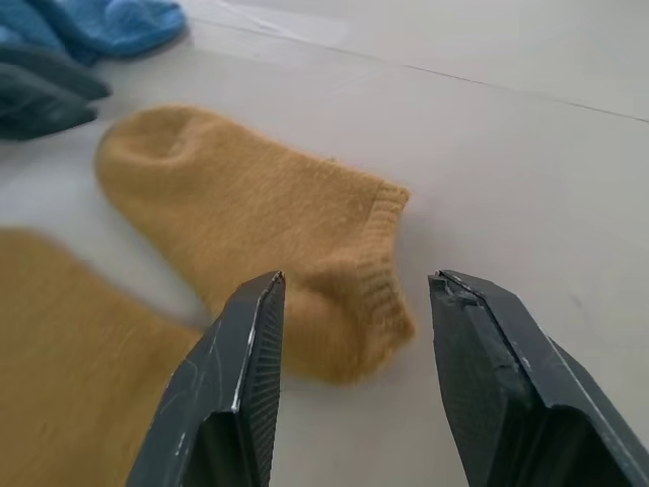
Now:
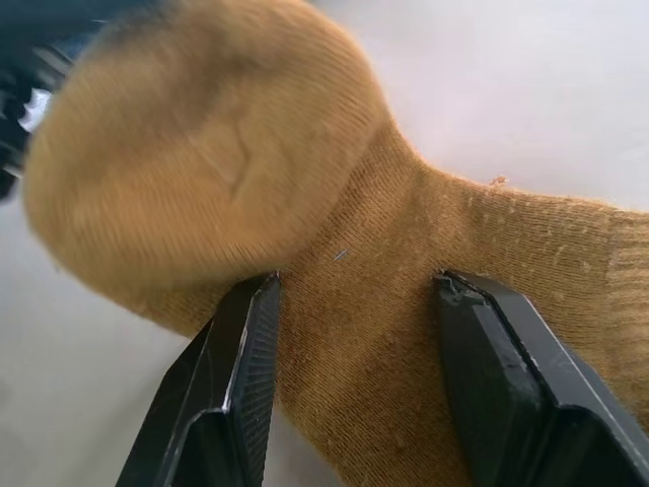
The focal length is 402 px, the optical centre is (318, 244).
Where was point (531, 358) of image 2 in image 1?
on the gripper
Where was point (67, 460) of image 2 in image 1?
out of view
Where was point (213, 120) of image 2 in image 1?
out of view
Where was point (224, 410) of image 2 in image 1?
on the gripper
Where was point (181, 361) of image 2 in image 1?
on the gripper
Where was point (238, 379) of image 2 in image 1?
on the gripper
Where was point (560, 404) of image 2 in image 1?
on the gripper
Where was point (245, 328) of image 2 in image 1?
on the gripper
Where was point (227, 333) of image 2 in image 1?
on the gripper
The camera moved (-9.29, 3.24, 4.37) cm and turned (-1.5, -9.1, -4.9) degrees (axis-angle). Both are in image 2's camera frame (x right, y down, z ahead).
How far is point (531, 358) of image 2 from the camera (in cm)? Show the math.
In image 1: it moves with the camera, so can't triangulate
Depth by eye ≈ 6.2 cm
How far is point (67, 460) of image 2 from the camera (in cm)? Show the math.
In image 1: out of view, so can't triangulate
Depth by eye ≈ 10.7 cm
